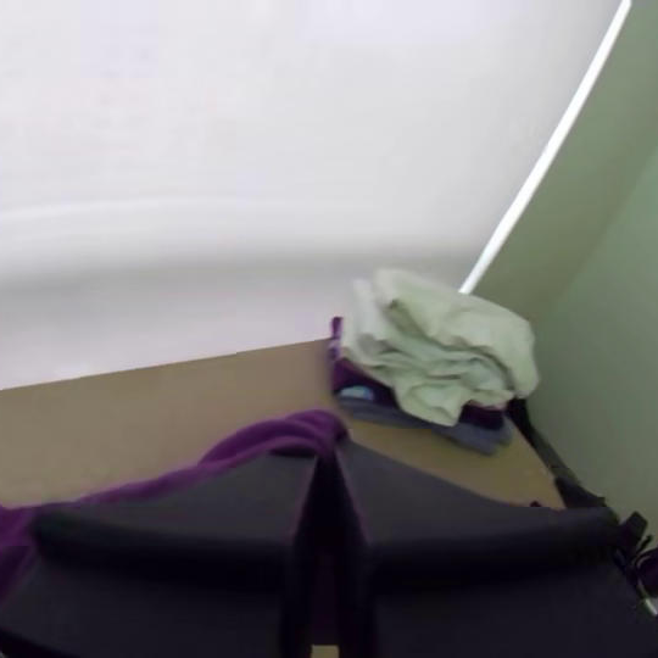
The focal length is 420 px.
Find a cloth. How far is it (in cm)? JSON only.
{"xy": [440, 344], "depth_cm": 60.8}
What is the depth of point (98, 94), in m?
0.352
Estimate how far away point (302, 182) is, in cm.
60.3
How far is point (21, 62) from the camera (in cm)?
27.2
